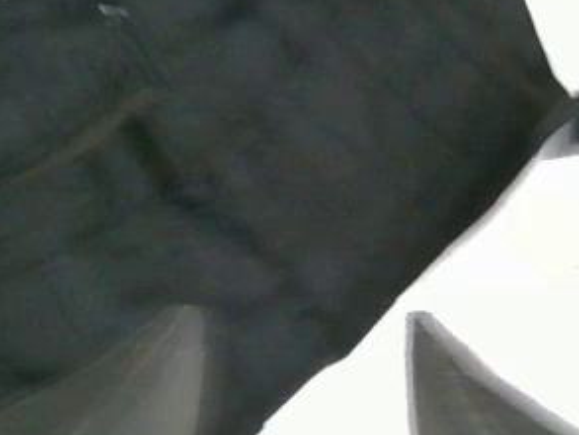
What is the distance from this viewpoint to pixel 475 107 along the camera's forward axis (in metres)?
0.441

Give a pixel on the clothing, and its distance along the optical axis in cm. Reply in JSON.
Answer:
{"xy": [107, 190], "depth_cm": 33.3}

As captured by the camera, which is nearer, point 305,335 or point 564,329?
point 305,335

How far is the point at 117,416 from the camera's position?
97 millimetres

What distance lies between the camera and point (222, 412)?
1.070 feet

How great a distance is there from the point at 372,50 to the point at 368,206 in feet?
0.290

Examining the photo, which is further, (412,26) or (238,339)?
(412,26)

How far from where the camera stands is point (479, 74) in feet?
1.474

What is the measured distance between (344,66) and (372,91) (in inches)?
0.79

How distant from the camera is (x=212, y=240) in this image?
0.341m

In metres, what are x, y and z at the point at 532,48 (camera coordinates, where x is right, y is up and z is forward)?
(0.151, 0.105, 0.478)

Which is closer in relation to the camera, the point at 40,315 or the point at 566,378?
the point at 40,315

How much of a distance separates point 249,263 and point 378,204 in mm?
80

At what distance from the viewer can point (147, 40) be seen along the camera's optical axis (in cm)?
35.8

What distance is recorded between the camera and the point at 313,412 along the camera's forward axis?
0.372m

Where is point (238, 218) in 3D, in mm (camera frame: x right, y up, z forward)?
(-23, -1, 350)

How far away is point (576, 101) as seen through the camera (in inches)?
10.21

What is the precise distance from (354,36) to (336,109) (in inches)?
1.75
